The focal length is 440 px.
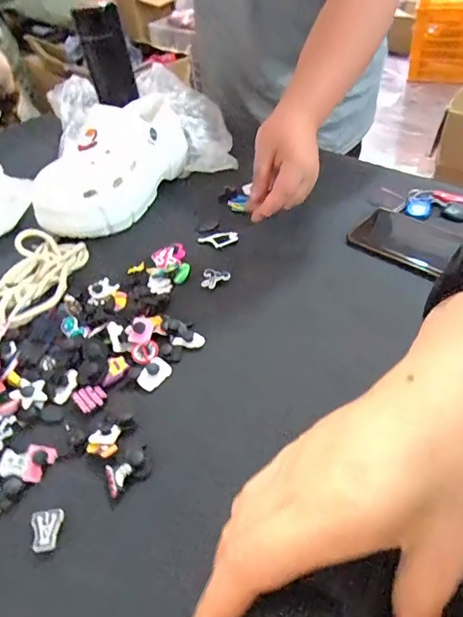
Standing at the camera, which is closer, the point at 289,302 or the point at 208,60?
the point at 289,302

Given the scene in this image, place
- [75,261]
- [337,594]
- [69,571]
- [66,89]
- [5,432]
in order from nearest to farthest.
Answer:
[337,594] < [69,571] < [5,432] < [75,261] < [66,89]

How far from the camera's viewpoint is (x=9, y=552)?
299mm

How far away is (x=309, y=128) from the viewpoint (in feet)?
1.680

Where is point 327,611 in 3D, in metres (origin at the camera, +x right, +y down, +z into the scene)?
(0.035, 0.110, 0.155)

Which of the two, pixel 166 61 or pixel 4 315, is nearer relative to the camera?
pixel 4 315

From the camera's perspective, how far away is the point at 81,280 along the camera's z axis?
50.7 cm

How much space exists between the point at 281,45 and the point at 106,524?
0.787m

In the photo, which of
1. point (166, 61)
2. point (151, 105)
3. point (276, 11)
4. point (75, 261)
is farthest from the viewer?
point (166, 61)

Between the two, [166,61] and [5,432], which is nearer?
[5,432]

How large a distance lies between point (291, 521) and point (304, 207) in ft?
1.414

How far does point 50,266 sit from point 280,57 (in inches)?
22.32

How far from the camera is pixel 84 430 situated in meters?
0.357

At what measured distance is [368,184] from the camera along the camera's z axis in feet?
1.871

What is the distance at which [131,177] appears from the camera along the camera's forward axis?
55.8cm

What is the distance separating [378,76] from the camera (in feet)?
2.762

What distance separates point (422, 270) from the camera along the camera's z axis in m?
0.449

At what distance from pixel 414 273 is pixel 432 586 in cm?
34.5

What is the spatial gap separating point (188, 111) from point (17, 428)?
22.43 inches

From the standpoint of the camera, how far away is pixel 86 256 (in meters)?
0.534

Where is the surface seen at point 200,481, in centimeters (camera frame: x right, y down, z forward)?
(-2.2, 12.7, 32.1)

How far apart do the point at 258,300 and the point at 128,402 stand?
6.63 inches

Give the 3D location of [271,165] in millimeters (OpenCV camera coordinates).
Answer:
(44, -154, 490)
